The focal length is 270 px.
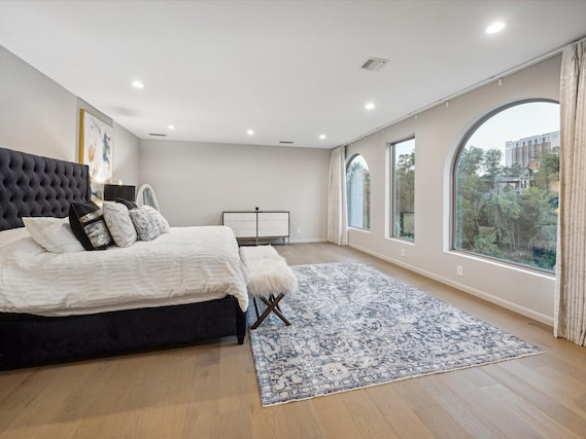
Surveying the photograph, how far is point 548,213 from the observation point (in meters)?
2.70

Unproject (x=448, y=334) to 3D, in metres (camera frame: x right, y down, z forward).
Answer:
(1.28, 0.96, 2.29)

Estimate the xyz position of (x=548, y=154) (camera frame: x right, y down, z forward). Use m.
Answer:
(2.46, -0.63, 2.71)

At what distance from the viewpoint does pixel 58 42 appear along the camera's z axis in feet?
7.05

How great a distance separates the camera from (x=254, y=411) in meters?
1.45

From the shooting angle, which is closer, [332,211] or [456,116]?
[456,116]

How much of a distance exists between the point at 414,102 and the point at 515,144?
49.8 inches

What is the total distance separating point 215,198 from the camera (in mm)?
6263

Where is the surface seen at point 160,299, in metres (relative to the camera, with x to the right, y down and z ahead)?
(-0.97, 0.58, 1.93)

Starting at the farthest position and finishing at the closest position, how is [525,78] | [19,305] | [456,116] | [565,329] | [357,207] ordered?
1. [357,207]
2. [456,116]
3. [525,78]
4. [565,329]
5. [19,305]

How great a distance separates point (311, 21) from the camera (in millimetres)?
1954

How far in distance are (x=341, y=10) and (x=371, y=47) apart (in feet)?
1.89

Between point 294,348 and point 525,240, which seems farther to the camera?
point 525,240

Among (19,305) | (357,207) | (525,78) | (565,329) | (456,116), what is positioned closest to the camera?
(19,305)

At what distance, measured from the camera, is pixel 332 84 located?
3.06 meters

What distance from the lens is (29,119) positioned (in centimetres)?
251

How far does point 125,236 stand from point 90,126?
2.26 m

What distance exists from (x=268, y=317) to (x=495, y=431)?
1.73m

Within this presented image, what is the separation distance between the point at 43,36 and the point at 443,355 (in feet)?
12.8

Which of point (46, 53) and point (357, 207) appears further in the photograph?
point (357, 207)

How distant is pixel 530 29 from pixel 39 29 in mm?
3723

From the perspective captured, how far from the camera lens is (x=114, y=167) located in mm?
4389

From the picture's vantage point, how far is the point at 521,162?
2959 millimetres
